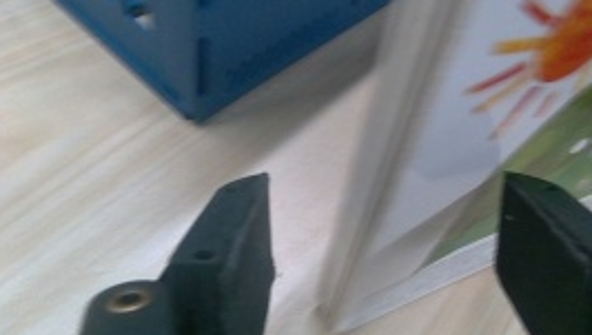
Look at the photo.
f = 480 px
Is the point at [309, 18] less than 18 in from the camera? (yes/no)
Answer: Yes
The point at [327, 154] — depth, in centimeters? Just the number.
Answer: 17.9
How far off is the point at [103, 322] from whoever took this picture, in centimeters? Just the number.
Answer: 6.2
